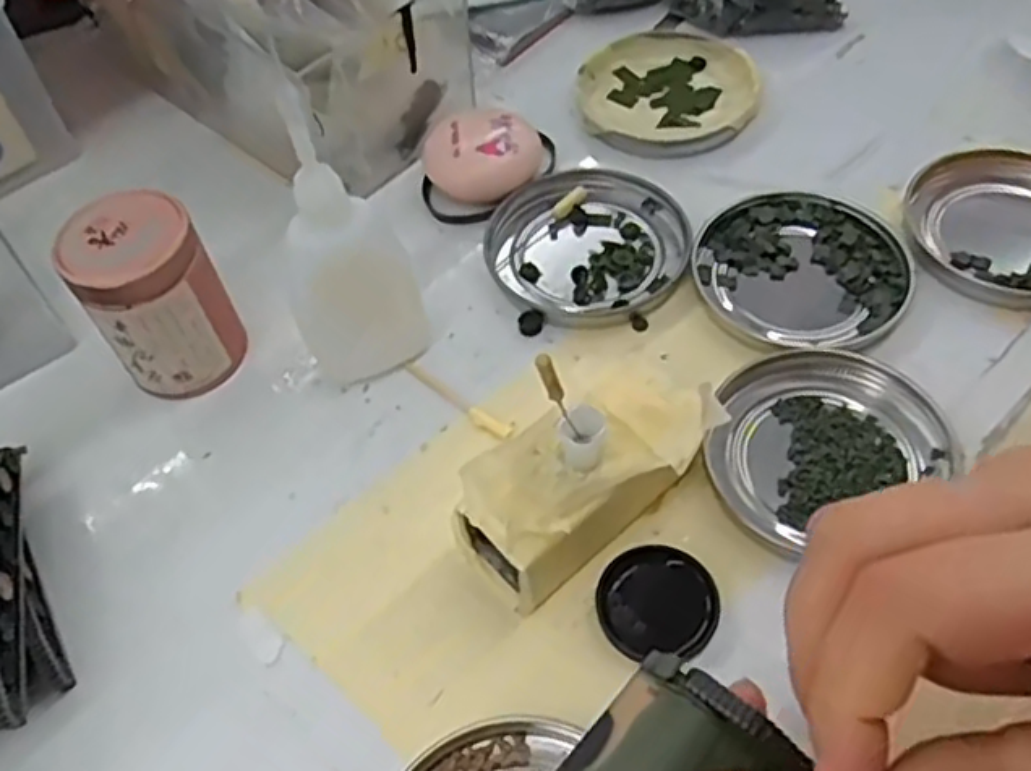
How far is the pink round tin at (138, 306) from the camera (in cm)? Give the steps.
Opposite edges: (102, 196), (202, 394)
Actual size ≈ 7.9 cm
Size in pixels = √((202 − 102)² + (394 − 196)²) = 222 px
Focal length ≈ 920 px
Depth = focal length × actual size ÷ size in pixels = 920 × 7.9 ÷ 222 = 32.7 cm
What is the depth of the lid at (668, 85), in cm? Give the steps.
Opposite edges: (575, 93), (761, 93)
Actual size ≈ 8.4 cm
Size in pixels = 761 − 575 = 186 px
Depth = focal length × actual size ÷ size in pixels = 920 × 8.4 ÷ 186 = 41.5 cm
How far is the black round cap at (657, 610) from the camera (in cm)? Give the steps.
Opposite edges: (594, 603), (720, 603)
Actual size ≈ 3.8 cm
Size in pixels = 720 − 594 = 126 px
Depth = focal length × actual size ÷ size in pixels = 920 × 3.8 ÷ 126 = 27.7 cm
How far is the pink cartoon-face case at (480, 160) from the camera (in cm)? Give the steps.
Opposite edges: (422, 161), (556, 161)
Actual size ≈ 5.7 cm
Size in pixels = 556 − 422 = 134 px
Depth = focal length × actual size ÷ size in pixels = 920 × 5.7 ÷ 134 = 39.1 cm
